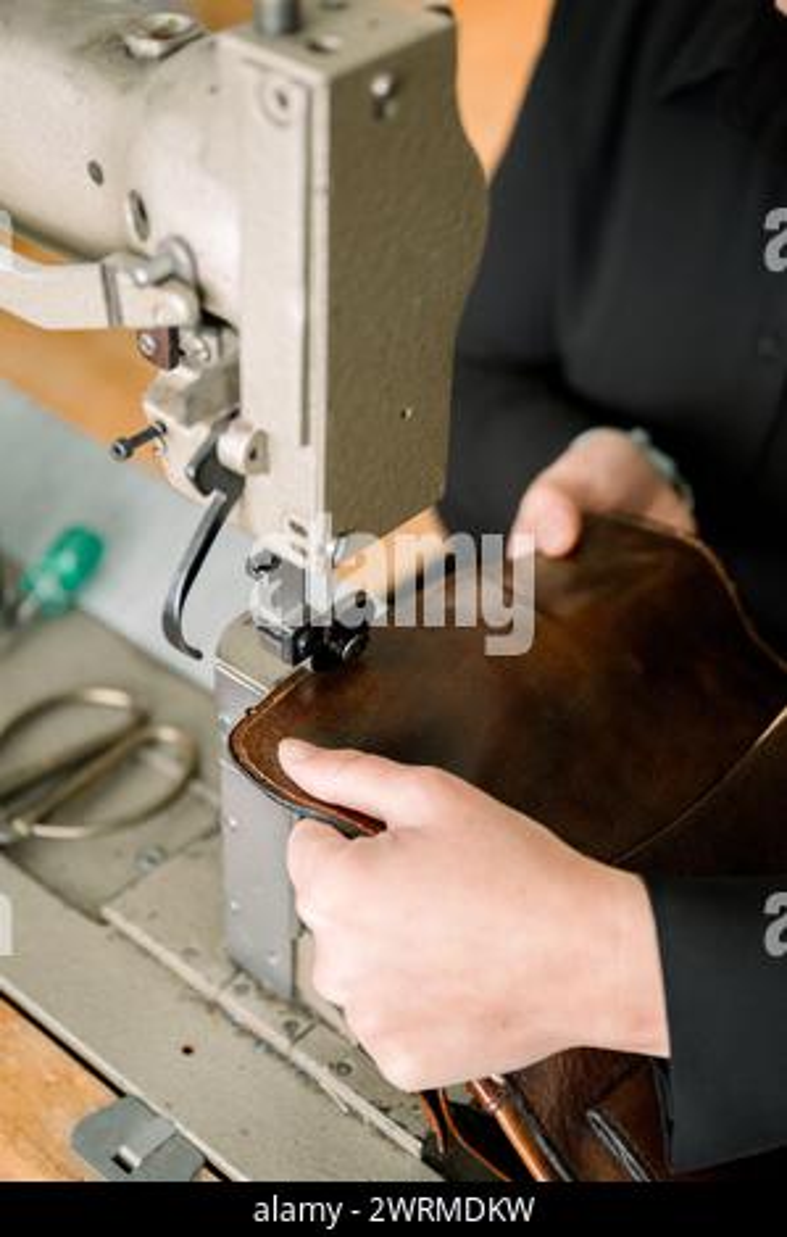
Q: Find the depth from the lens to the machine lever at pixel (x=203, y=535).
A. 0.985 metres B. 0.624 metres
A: A
